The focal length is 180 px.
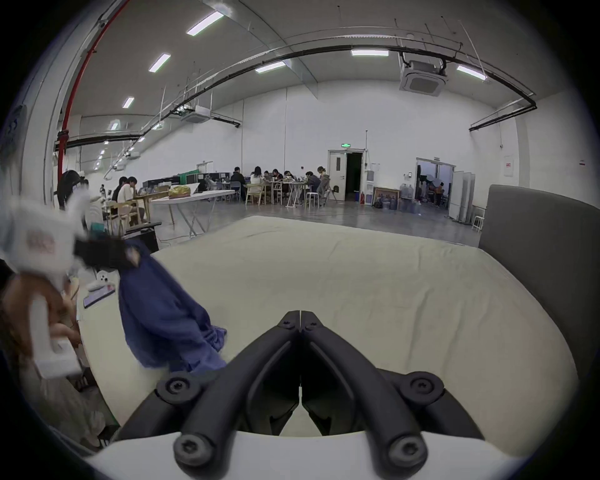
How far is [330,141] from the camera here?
6.592m

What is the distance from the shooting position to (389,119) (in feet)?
17.688

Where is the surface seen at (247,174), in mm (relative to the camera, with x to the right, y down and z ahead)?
(-2658, -3369, 8413)

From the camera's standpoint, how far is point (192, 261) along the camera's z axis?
0.701 meters

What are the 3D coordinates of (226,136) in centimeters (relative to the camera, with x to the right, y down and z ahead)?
(-400.0, -570.4, 812.8)

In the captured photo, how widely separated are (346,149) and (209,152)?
25.229ft

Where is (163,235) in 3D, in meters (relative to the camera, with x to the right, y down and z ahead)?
(-2.775, -0.095, 2.947)

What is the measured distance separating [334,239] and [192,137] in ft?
40.011

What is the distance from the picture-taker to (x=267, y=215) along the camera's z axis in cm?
446.1

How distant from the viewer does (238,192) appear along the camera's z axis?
5.805 m

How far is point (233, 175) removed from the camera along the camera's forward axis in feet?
18.703

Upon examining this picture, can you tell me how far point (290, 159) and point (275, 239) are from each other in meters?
7.388

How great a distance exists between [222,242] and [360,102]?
782.3 cm

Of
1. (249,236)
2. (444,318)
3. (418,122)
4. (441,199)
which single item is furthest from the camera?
(441,199)

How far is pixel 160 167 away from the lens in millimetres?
7925

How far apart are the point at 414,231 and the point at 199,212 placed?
240.52 inches

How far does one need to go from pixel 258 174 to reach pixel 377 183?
14.999ft

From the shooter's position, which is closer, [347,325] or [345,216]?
[347,325]

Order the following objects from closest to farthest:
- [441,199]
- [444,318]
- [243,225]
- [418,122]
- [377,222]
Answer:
1. [444,318]
2. [243,225]
3. [377,222]
4. [418,122]
5. [441,199]

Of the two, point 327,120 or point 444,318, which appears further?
point 327,120

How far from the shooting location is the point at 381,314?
0.428 m

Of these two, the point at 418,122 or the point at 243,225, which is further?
the point at 418,122

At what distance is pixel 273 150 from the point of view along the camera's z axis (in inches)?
297.81
